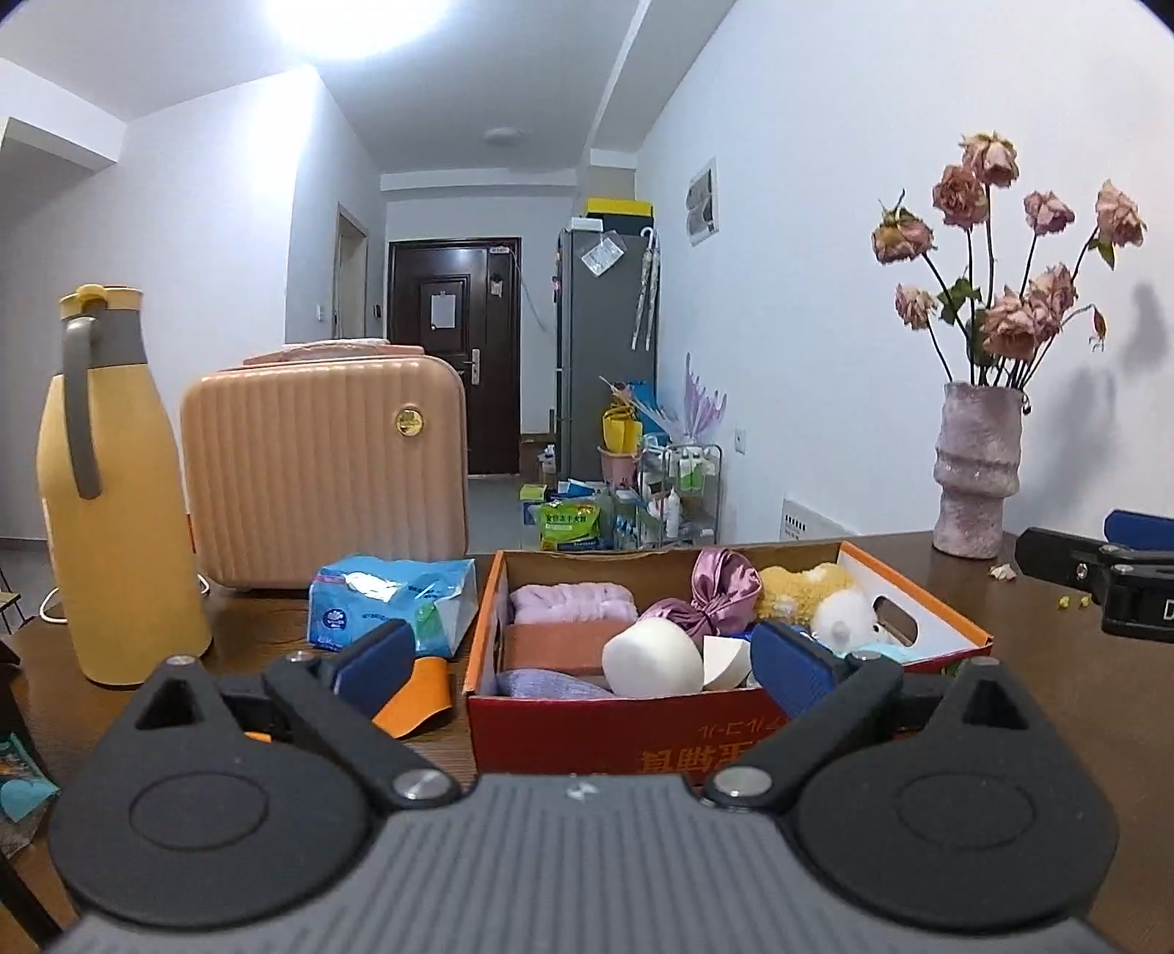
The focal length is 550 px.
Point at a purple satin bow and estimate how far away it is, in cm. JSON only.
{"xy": [715, 590], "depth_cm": 42.9}
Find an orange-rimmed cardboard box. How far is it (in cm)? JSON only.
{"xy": [617, 722], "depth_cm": 24.8}
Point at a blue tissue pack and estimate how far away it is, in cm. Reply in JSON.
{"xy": [394, 596], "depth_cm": 40.2}
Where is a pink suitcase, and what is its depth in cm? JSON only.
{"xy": [323, 469], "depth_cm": 47.1}
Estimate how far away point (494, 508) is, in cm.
375.5
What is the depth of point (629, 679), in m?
0.299
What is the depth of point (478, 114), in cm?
293.9
